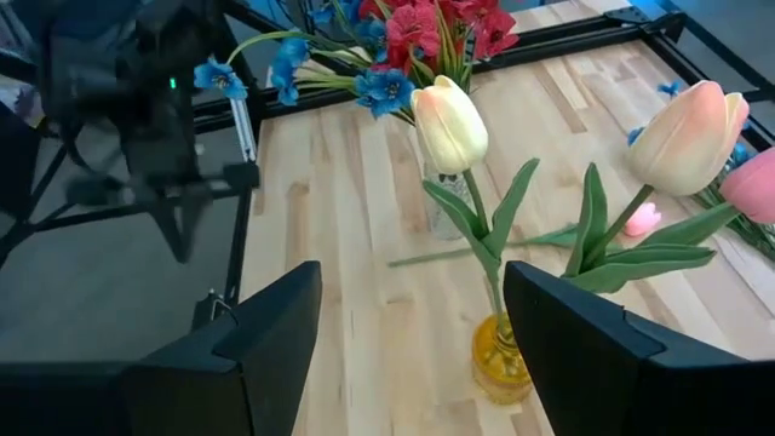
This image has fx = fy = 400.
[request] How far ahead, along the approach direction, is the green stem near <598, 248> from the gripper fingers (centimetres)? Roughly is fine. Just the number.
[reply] 10
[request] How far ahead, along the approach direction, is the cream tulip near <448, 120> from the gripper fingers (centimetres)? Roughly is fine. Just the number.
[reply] 9
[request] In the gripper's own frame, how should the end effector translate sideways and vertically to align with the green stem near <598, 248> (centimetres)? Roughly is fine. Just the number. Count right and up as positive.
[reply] [11, -4]
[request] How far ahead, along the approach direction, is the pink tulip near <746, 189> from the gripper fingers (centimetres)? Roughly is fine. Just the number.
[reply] 7
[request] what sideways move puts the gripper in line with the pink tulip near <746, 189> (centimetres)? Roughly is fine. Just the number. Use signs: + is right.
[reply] 15
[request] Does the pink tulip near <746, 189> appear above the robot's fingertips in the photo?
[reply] yes
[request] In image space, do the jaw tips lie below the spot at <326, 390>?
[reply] no
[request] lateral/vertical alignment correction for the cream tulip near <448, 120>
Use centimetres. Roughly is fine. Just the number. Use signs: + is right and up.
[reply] [2, 3]
